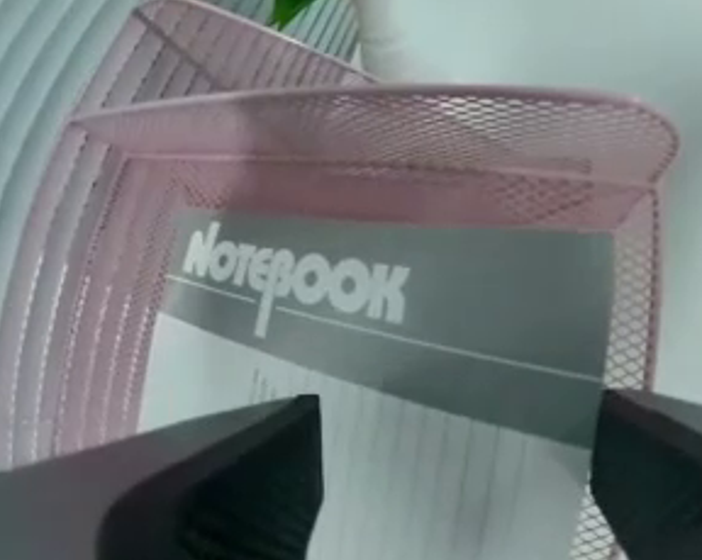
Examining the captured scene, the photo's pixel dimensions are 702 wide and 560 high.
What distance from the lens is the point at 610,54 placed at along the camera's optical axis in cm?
32.0

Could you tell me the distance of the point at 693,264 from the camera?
0.255 m

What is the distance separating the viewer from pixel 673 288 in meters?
0.263

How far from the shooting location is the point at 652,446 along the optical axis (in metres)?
0.054

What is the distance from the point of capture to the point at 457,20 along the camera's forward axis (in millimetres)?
428

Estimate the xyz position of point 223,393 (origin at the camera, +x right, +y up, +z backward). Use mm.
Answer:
(-58, -51, -169)

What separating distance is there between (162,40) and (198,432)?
0.287 metres

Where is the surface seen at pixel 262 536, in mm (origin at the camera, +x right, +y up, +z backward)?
(-20, -52, -71)

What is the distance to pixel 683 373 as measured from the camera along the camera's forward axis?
249 millimetres

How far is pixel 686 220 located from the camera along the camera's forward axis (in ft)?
0.862

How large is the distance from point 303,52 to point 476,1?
0.382 meters

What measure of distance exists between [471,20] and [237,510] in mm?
565

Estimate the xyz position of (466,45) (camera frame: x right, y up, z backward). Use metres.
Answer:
(0.141, 0.316, -0.413)

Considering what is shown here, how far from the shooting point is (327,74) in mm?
236

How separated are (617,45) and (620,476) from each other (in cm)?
49.8

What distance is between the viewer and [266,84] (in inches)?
9.99
